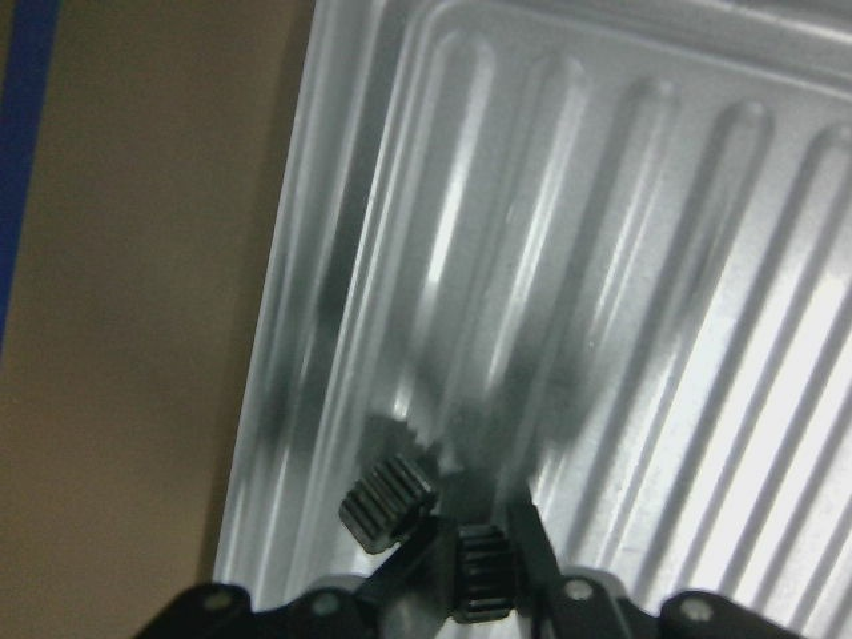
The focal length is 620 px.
Suppose the camera sits at the origin with axes x right, y down, z forward. Where, in mm, is the small black toothed gear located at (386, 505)? -> (-9, 42, 139)
